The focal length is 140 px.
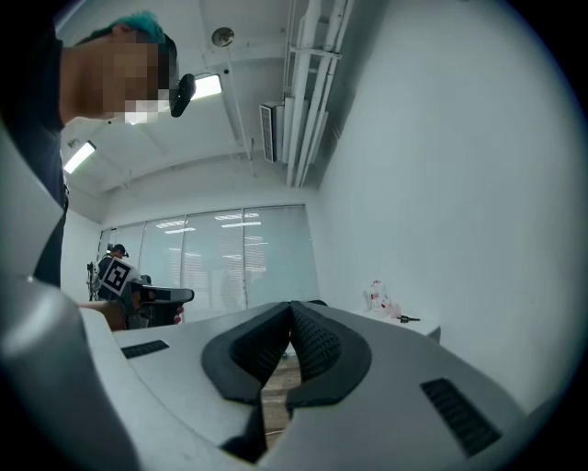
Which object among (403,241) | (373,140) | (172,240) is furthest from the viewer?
(172,240)

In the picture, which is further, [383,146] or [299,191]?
[299,191]

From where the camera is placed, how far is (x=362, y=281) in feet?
4.33

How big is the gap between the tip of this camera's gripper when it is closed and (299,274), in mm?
2066

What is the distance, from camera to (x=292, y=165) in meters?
2.03

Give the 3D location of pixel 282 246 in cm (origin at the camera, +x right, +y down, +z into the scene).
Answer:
(-14.3, 19.7, 221.0)

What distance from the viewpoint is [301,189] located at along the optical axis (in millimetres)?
2541

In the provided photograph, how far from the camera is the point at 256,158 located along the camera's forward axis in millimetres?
2682

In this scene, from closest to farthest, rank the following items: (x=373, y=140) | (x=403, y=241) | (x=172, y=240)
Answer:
(x=403, y=241), (x=373, y=140), (x=172, y=240)

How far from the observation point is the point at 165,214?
85.30 inches

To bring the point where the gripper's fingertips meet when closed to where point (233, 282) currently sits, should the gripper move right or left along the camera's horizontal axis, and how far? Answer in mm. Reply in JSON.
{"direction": "left", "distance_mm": 870}

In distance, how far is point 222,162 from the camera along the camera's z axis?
2.61 metres

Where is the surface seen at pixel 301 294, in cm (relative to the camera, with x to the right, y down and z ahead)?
(15.6, 91.7, 198.9)

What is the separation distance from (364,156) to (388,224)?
671 millimetres

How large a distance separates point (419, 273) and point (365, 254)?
0.61m

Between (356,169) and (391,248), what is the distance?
0.85m

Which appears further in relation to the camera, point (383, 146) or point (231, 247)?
point (231, 247)

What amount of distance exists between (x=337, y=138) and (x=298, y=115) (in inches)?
22.88

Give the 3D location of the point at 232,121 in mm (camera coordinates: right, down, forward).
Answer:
(-944, -1806, 1798)

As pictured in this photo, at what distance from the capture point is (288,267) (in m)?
2.11

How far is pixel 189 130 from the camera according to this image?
1687mm

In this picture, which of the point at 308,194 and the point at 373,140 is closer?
the point at 373,140

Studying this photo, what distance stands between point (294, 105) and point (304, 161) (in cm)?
83.9

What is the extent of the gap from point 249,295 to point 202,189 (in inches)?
85.32

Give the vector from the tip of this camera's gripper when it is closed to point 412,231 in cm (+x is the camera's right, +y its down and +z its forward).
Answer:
(77.1, -6.8, 60.7)

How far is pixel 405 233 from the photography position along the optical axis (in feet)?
2.55

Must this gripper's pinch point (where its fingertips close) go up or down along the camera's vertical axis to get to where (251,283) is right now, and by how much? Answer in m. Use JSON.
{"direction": "down", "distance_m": 0.702}
